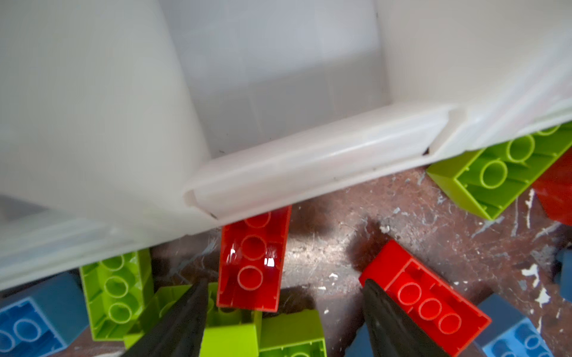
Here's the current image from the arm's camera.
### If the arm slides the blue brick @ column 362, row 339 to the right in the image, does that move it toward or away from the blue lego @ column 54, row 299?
away from

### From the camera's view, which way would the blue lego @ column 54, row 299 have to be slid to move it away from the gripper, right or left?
left

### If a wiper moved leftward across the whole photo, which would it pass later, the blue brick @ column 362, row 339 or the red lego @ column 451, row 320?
the blue brick

